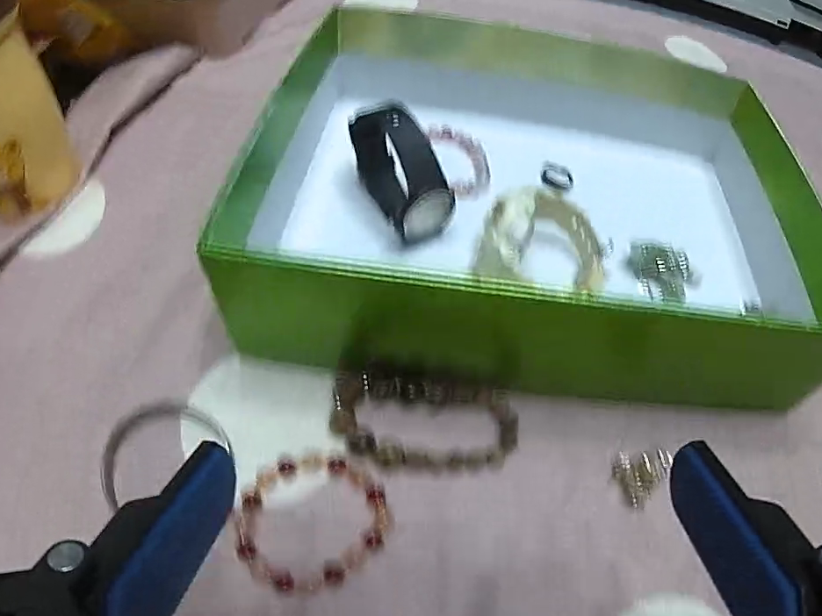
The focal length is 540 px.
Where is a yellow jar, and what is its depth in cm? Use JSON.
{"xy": [3, 104], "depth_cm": 20.5}
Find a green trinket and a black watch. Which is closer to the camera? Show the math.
Green trinket: at (662, 265), depth ~ 27.5 cm
Black watch: at (403, 170), depth ~ 24.8 cm
Compare the depths: 24.8 < 27.5
Closer to the camera: black watch
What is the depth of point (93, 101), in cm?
30.6
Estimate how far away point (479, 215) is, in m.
0.294
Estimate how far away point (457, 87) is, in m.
0.332
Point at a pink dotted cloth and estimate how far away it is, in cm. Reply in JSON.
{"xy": [451, 613], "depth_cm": 17.2}
